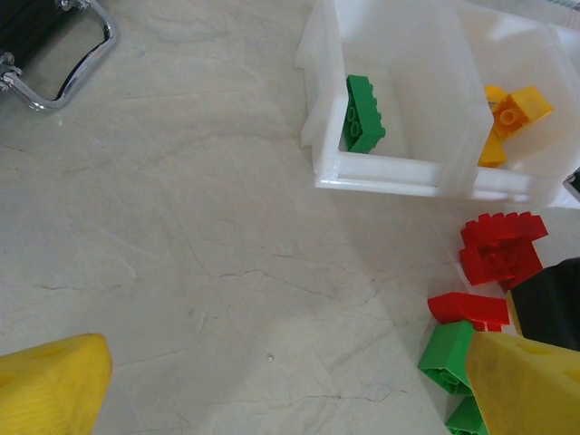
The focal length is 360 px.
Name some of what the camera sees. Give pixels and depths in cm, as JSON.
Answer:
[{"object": "metal handle", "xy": [69, 72], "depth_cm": 27.7}]

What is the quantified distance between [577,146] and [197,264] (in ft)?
1.10

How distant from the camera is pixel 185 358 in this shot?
0.22 metres

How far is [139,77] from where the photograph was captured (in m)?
0.29

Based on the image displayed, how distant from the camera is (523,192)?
0.31 meters

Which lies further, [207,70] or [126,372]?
[207,70]

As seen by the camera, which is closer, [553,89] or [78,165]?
[78,165]

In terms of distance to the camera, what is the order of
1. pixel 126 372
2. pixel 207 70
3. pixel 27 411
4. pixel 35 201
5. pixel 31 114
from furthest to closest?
1. pixel 207 70
2. pixel 31 114
3. pixel 35 201
4. pixel 126 372
5. pixel 27 411

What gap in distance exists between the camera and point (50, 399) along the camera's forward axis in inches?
2.79

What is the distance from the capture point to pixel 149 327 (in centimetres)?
22.5

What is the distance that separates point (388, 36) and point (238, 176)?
20.9cm

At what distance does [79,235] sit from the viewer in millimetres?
235

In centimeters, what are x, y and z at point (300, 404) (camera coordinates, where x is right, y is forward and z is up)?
(1.0, 23.1, -12.2)

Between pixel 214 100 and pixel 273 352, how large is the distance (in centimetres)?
21.1

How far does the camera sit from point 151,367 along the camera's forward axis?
217 millimetres

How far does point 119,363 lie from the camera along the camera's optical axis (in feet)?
0.70

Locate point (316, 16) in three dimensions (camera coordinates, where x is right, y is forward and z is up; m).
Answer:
(0.027, 0.295, 0.169)

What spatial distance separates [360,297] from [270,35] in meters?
0.27
